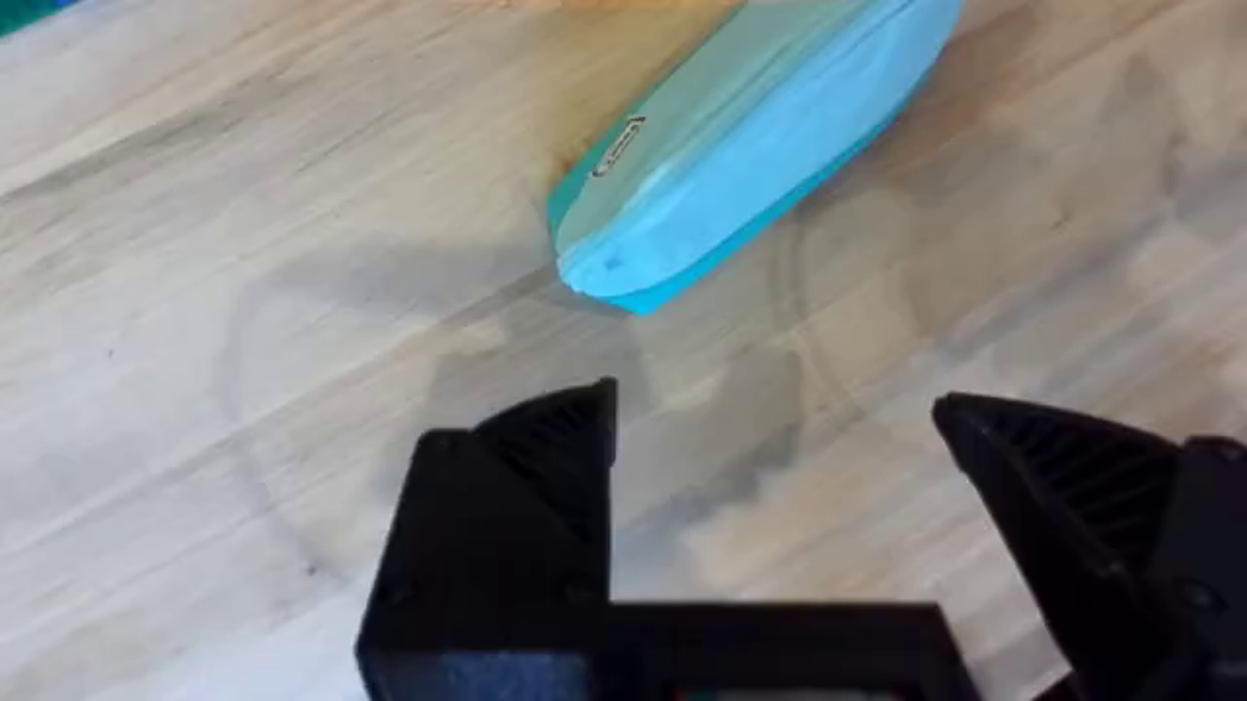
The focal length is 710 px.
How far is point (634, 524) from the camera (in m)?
0.37
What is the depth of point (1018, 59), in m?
0.40
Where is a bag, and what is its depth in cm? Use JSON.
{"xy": [758, 135], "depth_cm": 27.6}
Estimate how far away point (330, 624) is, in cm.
34.2
